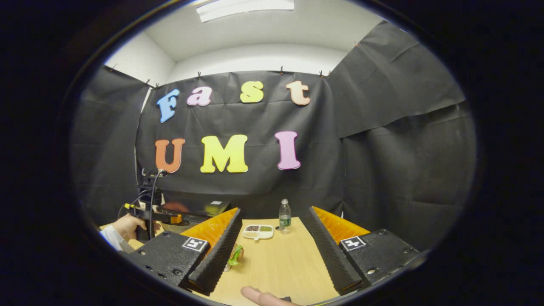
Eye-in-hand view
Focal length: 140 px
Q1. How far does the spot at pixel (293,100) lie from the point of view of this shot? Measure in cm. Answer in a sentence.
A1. The distance from the camera to the spot at pixel (293,100) is 102.8 centimetres.

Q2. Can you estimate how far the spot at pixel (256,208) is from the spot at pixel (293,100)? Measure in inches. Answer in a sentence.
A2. A straight line from the spot at pixel (293,100) to the spot at pixel (256,208) would be 39.0 inches long.

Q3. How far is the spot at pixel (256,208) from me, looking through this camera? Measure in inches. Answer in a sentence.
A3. The spot at pixel (256,208) has a depth from the camera of 36.0 inches.

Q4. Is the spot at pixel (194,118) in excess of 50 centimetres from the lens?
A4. yes

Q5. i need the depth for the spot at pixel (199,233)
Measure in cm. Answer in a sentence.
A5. The distance between the lens and the spot at pixel (199,233) is 8.4 centimetres.

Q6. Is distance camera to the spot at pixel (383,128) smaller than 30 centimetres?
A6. no

